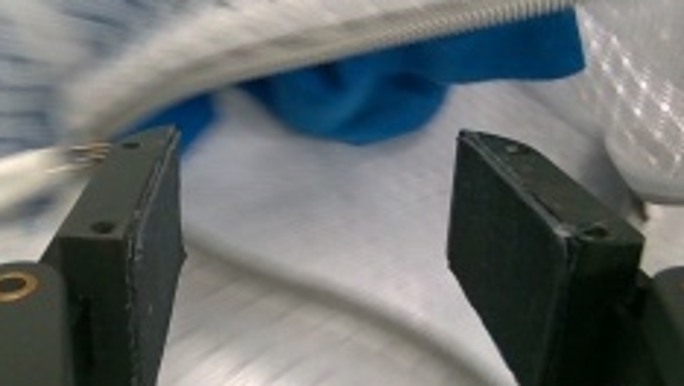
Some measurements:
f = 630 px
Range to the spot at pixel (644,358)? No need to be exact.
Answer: 8 cm
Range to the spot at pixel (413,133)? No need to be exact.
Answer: 19 cm
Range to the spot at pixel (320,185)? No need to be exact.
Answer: 17 cm
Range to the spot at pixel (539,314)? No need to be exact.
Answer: 9 cm
